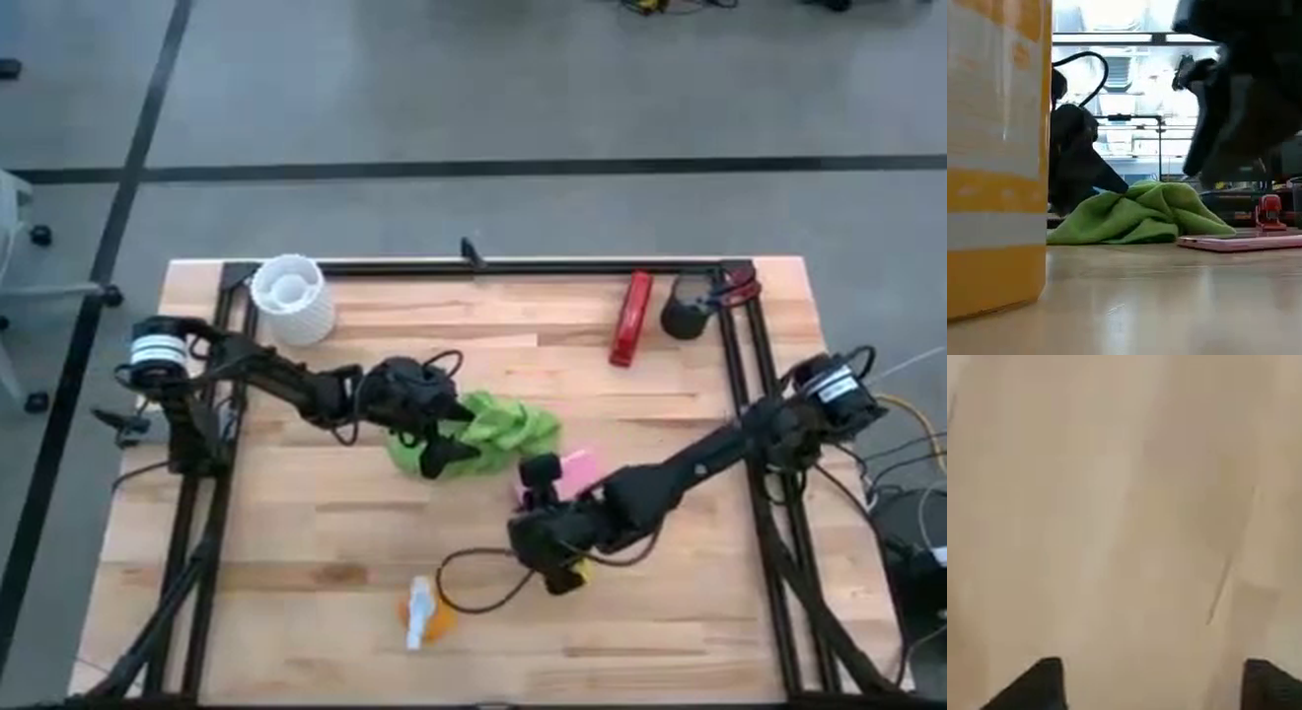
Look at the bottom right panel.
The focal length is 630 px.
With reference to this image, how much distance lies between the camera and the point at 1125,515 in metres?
0.179

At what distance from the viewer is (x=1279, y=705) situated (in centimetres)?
8.5

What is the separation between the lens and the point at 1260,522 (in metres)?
0.193

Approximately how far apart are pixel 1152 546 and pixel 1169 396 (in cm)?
4.6

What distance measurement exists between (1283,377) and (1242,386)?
0.016 meters

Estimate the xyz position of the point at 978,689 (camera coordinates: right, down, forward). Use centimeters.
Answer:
(-3.7, 4.0, 15.6)

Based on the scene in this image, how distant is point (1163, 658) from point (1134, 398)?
0.249 ft

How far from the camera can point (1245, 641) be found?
0.183m

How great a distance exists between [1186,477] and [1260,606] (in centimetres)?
4.4

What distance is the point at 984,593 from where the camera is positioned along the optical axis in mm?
161

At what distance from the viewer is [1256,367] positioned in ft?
0.670

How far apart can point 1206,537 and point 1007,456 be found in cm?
6.2

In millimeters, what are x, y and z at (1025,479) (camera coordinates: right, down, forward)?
(-27, -14, 171)

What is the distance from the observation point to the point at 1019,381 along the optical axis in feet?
0.580

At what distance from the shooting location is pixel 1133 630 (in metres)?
0.172

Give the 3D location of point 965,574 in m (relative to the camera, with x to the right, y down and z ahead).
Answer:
(-0.041, 0.011, 0.161)

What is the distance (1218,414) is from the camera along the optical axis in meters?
0.196
